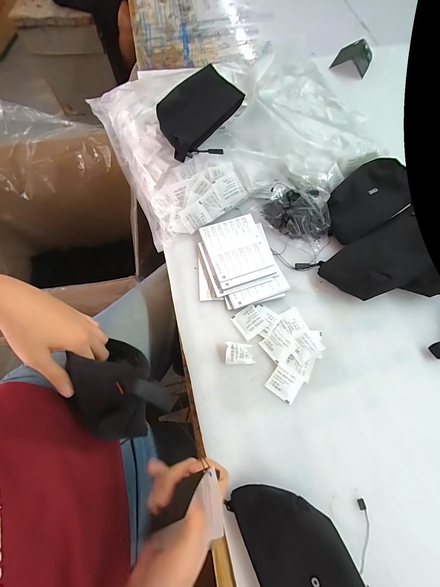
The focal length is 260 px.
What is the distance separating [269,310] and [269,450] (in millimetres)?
180

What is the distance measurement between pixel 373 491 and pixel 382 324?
0.210 meters

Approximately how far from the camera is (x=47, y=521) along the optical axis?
237 mm

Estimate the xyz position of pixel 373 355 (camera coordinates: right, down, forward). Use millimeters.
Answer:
(220, 89, 377)

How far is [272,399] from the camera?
1.137 ft

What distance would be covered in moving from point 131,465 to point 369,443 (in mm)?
311

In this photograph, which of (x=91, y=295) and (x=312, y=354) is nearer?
(x=312, y=354)

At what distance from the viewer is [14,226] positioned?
998 millimetres

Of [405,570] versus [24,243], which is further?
[24,243]

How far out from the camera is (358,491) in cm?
31.7

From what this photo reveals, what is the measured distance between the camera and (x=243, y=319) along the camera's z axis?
0.384m

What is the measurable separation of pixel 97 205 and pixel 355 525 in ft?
3.569

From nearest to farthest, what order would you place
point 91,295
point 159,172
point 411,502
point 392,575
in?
point 392,575 → point 411,502 → point 159,172 → point 91,295

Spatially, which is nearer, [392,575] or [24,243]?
[392,575]

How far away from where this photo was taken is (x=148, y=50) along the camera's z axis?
2.294 feet

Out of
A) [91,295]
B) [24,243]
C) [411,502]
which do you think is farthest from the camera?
[24,243]

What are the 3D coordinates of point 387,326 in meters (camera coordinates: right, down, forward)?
(0.248, 0.048, 0.385)

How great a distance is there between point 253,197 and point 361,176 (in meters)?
0.188

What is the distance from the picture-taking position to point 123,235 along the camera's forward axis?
1.131 meters

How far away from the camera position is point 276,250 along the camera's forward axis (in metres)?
0.432

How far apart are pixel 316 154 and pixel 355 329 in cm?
31.6

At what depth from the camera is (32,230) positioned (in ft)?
3.376

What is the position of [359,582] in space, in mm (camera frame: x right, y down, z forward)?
(136, 280, 261)
